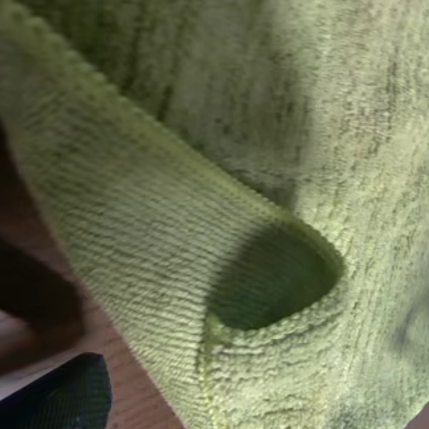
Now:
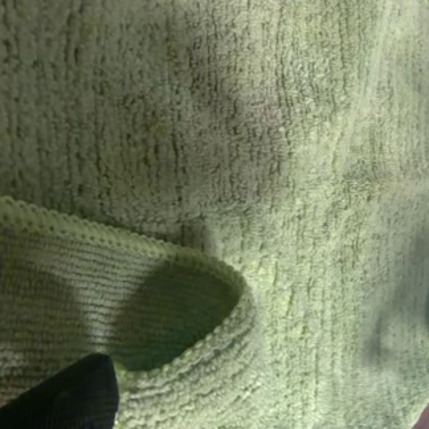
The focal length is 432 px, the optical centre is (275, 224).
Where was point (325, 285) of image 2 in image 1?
[380, 268]
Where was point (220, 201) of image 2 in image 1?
[324, 169]
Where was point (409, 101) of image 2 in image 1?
out of view
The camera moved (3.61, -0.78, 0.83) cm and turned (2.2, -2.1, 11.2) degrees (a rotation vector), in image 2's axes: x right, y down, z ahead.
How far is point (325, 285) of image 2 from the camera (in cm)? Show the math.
Same point in image 1: (380, 268)
Lens distortion: small
Without the rotation = (380, 268) rotated by (-2.2, 2.1, -11.2) degrees = (406, 262)
Shift in x = 406 - 325 = 81 px
Pixels from centre = 406 - 275 = 131 px
Depth = (focal length × move right - pixels from centre × move ahead) / shift = (432 × 3.61 - 131 × 0.83) / 81 = (1559.52 - 108.73) / 81 = 1450.79 / 81 = 17.9 cm
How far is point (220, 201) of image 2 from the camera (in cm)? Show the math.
Same point in image 1: (324, 169)
Lens distortion: small
Without the rotation = (324, 169) rotated by (-2.2, 2.1, -11.2) degrees = (330, 175)
Shift in x = 330 - 220 = 110 px
Pixels from centre = 330 - 275 = 55 px
Depth = (focal length × move right - pixels from centre × move ahead) / shift = (432 × 3.61 - 55 × 0.83) / 110 = (1559.52 - 45.65) / 110 = 1513.87 / 110 = 13.8 cm
